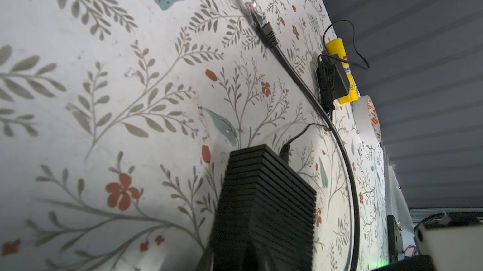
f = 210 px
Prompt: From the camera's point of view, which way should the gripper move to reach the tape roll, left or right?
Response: right

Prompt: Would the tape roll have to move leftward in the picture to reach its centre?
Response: yes

